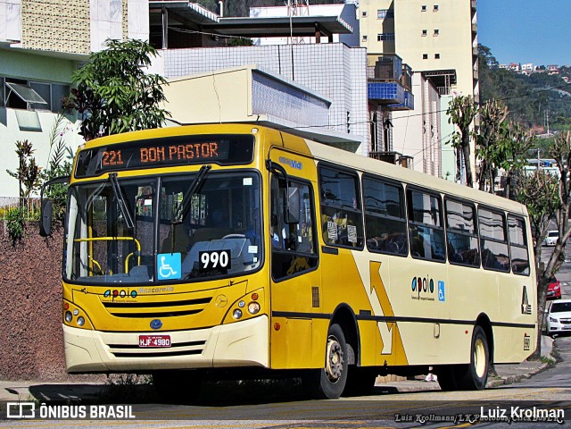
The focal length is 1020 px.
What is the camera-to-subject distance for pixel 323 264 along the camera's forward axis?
12.5m

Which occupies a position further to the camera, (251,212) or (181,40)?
(181,40)

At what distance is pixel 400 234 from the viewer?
15.0m

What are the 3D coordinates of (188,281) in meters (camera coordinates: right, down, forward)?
(-1.06, 0.73, 11.20)

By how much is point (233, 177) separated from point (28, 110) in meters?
14.8

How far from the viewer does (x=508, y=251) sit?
64.2ft

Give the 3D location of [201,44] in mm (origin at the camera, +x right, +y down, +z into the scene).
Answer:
(-3539, -7133, 42969)

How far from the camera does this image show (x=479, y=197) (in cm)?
1866

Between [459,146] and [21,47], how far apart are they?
1794 cm

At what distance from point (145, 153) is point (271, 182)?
5.38 feet

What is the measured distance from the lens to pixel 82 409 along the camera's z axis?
1186cm

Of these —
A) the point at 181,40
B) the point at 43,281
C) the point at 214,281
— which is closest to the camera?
the point at 214,281

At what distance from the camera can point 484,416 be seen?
9922 mm

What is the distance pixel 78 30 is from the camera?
84.4 feet

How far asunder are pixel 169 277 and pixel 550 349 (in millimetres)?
30233

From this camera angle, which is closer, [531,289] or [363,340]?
[363,340]

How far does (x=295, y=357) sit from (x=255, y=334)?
82 centimetres

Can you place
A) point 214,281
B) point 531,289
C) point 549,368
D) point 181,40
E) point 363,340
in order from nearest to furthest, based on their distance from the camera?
point 214,281 → point 363,340 → point 531,289 → point 549,368 → point 181,40

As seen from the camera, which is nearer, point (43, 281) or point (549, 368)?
point (43, 281)

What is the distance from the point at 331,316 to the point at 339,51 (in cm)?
2665

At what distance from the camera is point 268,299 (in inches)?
438

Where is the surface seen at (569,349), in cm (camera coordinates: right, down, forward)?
(1121, 533, 4038)

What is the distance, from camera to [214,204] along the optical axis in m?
11.4
